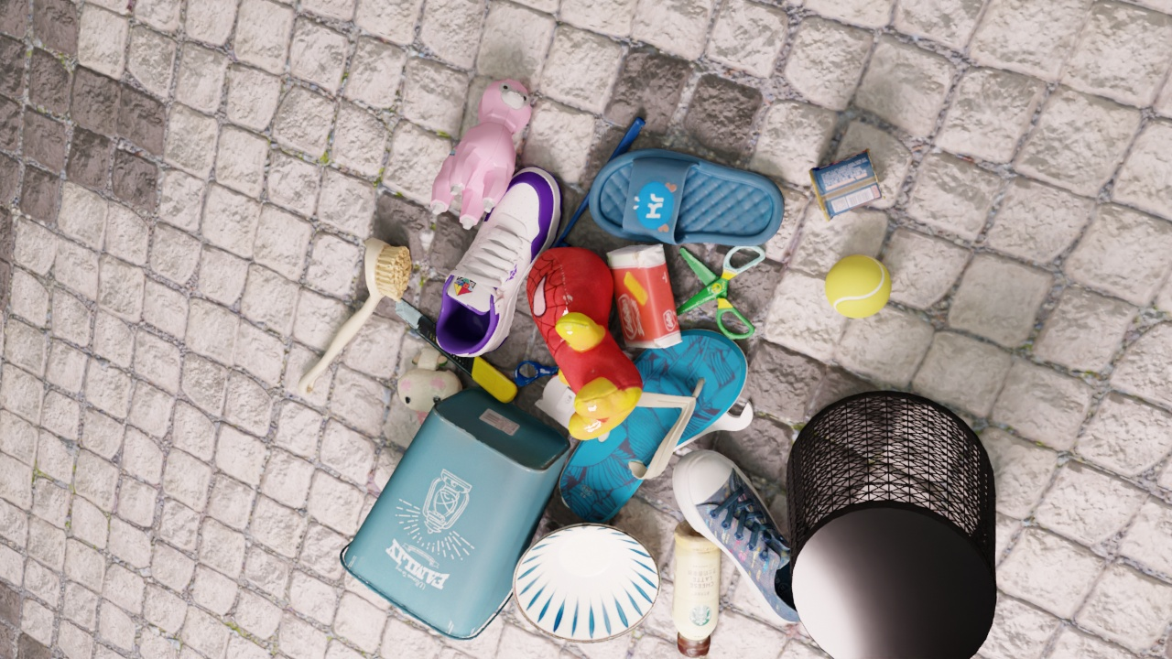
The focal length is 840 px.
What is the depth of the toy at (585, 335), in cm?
93.2
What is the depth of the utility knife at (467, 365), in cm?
105.7
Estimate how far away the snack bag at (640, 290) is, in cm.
93.8
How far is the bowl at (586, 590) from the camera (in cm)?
102.6
